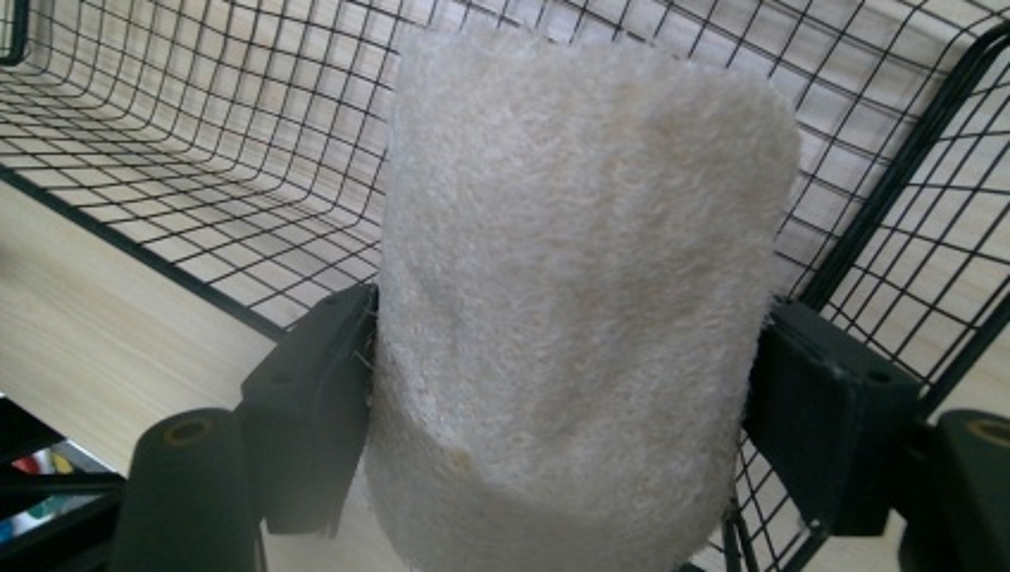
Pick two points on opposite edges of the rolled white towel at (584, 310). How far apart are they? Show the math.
Physical span: about 5.3 cm
Edges: (381, 293), (758, 326)
Apparent span = sqrt((758 - 381)^2 + (326 - 293)^2) = 378 px
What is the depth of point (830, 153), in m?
0.159
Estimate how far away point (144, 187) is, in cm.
25.0
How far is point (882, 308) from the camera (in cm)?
16.5
